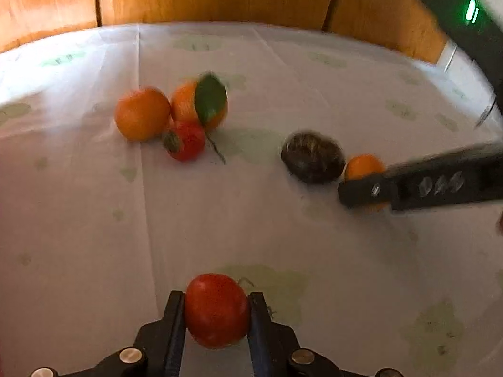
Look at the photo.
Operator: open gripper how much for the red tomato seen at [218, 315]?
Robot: 2.4 cm.
